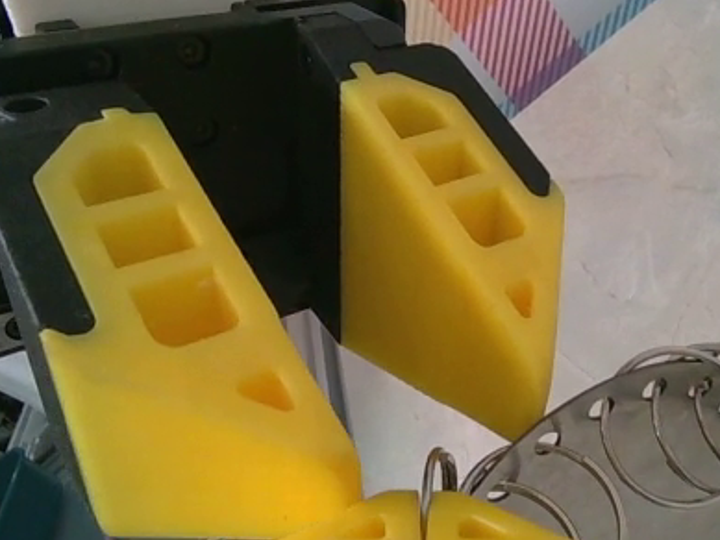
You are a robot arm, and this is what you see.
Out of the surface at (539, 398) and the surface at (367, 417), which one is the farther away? The surface at (367, 417).
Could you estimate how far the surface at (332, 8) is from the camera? Around 149 mm.
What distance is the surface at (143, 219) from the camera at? Around 98 mm.
